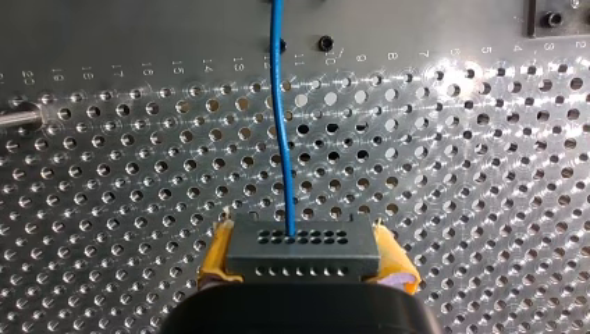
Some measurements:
what is distance of the perforated metal tabletop at (451, 173) to the camera
Answer: 292 mm.
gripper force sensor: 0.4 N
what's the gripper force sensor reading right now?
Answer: 0.4 N
Let me know the depth of the spot at pixel (422, 110).
Answer: 281 mm.
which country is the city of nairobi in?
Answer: kenya
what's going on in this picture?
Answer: a dark gripper with yellowish pieces on either side is over a metal surface full of holes, with a blue cable running down the middle.
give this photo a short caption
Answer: gripper over a perforated metal board
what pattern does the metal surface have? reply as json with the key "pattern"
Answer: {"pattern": "rows of round holes"}
